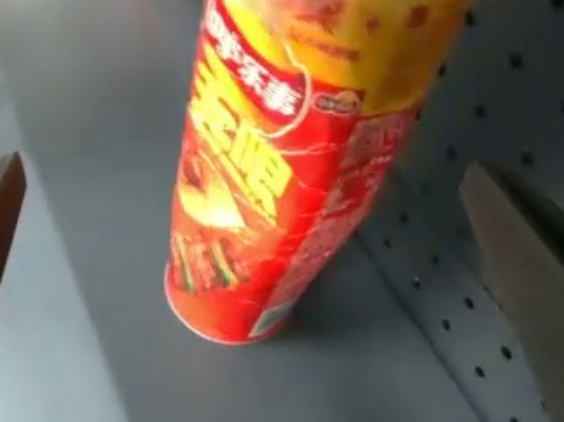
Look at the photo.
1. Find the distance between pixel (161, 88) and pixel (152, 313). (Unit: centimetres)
Somewhere around 16.3 cm.
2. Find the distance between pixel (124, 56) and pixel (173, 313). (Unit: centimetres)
Somewhere around 19.5 cm.
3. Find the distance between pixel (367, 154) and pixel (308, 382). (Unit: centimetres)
Somewhere around 16.1 cm.
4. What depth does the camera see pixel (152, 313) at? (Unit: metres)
Maybe 0.290 m.
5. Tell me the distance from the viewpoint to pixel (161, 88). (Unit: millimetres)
Roughly 379 mm from the viewpoint.
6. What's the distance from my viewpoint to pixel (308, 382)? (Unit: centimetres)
Looks like 29.0 cm.
